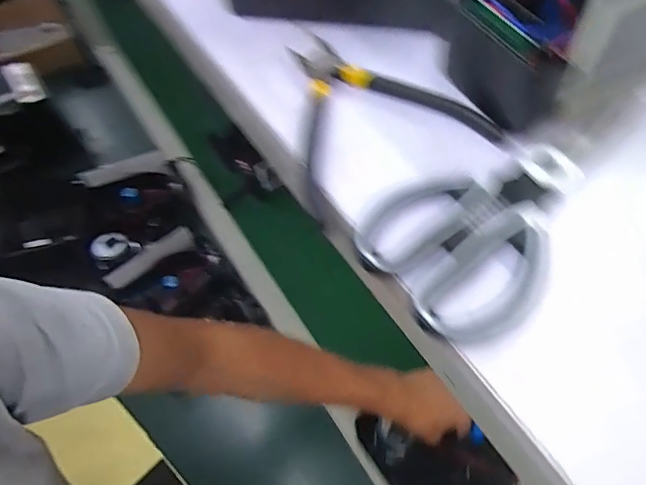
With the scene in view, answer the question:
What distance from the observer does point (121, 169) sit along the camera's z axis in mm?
873

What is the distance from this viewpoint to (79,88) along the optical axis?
44.01 inches

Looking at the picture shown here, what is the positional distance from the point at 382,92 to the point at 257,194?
0.599 meters

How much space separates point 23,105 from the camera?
87.6cm

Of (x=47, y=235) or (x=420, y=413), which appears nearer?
(x=420, y=413)

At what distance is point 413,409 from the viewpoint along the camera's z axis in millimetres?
501

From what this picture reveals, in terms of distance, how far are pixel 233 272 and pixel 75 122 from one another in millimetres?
661

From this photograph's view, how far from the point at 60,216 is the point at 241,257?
311 mm

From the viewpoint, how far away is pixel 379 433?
0.589 metres

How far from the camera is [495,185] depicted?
238 mm

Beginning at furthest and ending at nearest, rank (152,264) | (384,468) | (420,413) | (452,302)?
1. (152,264)
2. (384,468)
3. (420,413)
4. (452,302)

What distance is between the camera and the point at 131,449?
0.660 metres

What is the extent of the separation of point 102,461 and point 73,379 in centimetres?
43.1

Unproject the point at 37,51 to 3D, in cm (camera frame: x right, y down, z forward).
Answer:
(-68.7, -46.2, 117.1)

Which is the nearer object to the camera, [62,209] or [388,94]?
[388,94]

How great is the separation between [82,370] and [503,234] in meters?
0.269

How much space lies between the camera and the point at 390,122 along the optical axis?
0.930ft

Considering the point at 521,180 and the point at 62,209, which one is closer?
the point at 521,180

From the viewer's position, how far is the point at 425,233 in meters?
0.228

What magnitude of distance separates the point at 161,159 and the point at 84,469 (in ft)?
1.694

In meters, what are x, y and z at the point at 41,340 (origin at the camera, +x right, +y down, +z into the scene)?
(-0.162, 0.057, 0.280)

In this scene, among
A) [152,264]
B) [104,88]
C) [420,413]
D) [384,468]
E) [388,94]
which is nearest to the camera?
[388,94]

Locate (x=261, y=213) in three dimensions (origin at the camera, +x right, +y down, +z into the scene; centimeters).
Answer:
(-11.2, -5.5, 87.2)
